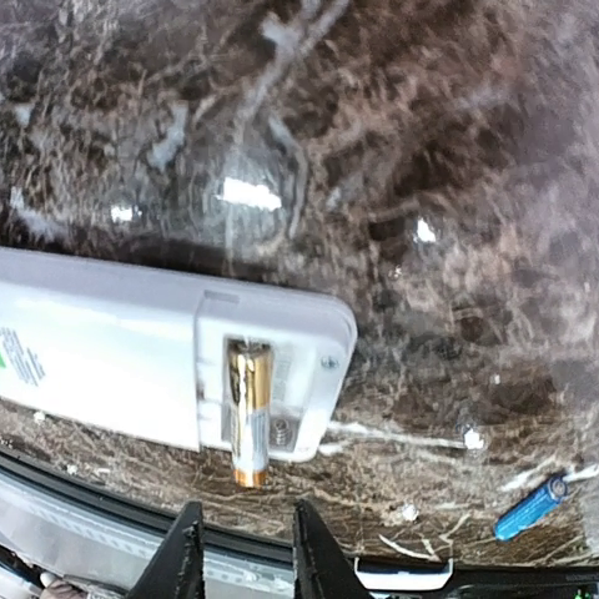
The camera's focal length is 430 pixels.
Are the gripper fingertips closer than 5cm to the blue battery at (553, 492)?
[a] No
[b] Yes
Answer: a
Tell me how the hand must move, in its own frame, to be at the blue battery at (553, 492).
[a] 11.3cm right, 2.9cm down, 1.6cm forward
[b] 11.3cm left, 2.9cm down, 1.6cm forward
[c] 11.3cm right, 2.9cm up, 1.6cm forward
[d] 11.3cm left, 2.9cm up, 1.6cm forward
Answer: a
